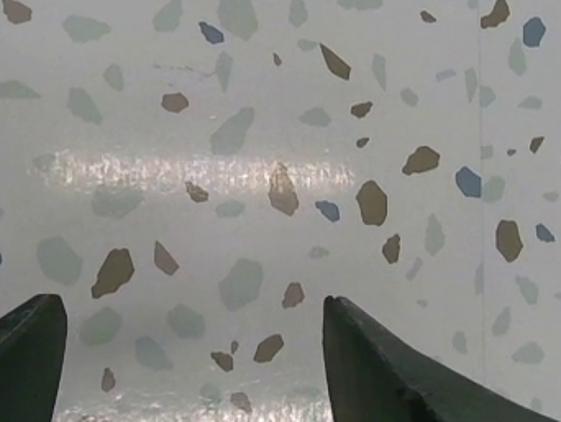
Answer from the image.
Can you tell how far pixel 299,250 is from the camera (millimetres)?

about 260 mm

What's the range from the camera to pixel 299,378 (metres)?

about 0.257 m

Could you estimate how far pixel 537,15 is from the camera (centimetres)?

about 31.0 cm

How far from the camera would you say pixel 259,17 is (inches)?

about 10.1 in

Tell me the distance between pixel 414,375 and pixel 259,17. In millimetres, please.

about 192 mm

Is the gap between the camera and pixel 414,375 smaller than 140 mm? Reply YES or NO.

YES

